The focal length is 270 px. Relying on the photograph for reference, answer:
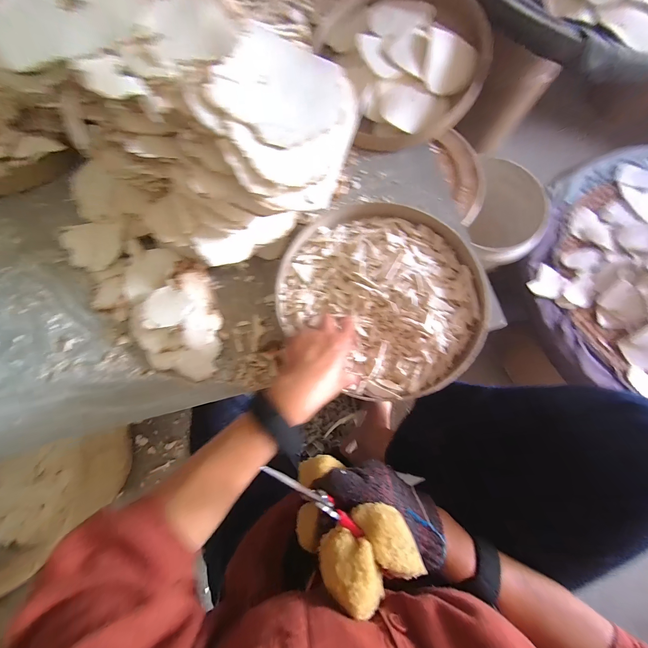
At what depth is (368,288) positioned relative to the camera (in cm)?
40.9

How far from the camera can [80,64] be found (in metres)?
0.266

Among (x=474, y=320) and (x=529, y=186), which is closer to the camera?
(x=474, y=320)

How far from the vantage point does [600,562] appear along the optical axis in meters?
0.295

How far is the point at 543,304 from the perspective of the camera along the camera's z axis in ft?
2.205

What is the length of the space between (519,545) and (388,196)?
1.803 ft

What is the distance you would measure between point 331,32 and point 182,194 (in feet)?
1.477

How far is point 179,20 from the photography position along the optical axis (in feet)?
0.895

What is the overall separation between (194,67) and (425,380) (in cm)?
46.0

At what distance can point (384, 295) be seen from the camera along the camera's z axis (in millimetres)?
409

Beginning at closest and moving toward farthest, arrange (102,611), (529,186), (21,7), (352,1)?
(102,611), (21,7), (352,1), (529,186)

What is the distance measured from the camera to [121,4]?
0.878 ft

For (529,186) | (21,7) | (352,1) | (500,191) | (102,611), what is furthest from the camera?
(500,191)

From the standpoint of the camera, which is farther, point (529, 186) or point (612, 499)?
point (529, 186)

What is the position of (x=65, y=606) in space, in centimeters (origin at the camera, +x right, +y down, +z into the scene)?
(-17.3, 18.9, 18.3)

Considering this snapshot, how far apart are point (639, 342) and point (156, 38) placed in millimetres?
1018

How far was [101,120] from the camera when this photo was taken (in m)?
0.332

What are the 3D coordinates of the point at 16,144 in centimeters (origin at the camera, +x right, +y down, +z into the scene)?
(-50.7, -29.6, 45.1)

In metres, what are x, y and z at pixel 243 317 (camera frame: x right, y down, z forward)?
(-0.132, -0.010, 0.446)

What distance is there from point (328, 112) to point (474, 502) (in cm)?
56.2

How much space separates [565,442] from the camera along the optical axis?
12.52 inches

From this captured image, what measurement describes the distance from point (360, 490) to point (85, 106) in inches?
20.75

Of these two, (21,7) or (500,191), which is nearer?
(21,7)
